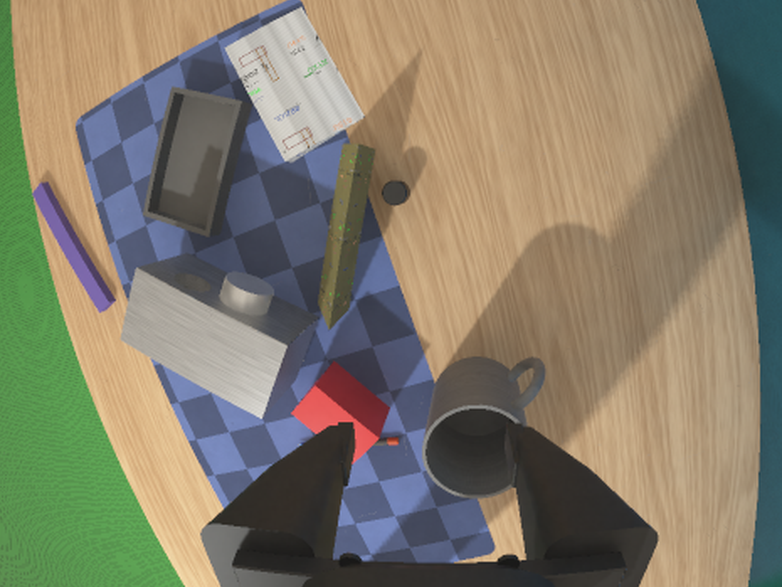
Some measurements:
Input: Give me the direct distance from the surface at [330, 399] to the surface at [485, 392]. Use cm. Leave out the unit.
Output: 13.6
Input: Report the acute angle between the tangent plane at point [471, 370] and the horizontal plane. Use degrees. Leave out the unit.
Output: 90
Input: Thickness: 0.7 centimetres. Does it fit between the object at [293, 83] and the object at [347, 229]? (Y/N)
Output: Y
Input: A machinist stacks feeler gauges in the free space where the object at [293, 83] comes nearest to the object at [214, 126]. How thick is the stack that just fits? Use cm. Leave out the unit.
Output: 0.8
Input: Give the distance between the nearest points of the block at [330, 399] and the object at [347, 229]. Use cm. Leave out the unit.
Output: 5.5
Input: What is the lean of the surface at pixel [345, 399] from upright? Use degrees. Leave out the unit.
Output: 1
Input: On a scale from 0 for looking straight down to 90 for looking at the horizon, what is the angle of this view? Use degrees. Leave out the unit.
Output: 15
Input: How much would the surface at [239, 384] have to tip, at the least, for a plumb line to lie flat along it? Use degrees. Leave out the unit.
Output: 90
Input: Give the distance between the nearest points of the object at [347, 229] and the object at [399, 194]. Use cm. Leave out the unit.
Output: 1.7
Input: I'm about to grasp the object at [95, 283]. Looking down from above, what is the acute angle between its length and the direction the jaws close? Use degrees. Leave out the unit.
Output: 54
